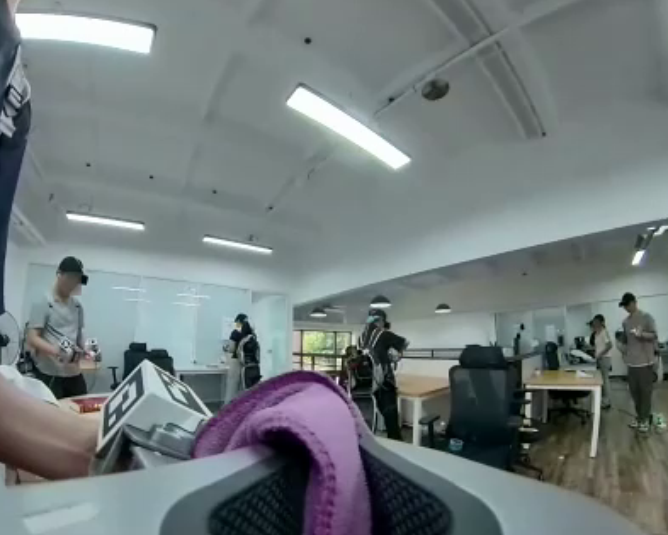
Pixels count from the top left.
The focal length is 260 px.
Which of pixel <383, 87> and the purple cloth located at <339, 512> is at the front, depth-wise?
Of the two, pixel <383, 87> and the purple cloth located at <339, 512>, the one nearest the camera is the purple cloth located at <339, 512>.
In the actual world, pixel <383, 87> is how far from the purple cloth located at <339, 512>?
The direct distance between pixel <383, 87> and the purple cloth located at <339, 512> works out to 3.12 metres.
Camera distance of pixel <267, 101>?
In camera coordinates, pixel <267, 101> has a depth of 2.70 metres.
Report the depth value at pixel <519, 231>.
Pixel <519, 231> lies at roughly 2.45 metres from the camera.
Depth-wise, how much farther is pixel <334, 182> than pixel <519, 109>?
Subtracting the depth of pixel <519, 109> from that of pixel <334, 182> gives 1.94 metres.
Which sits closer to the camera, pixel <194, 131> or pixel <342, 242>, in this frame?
Of the two, pixel <194, 131> and pixel <342, 242>, the one nearest the camera is pixel <194, 131>.
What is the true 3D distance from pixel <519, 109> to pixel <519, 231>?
The vector from pixel <519, 109> to pixel <519, 231> has a length of 1.29 metres.
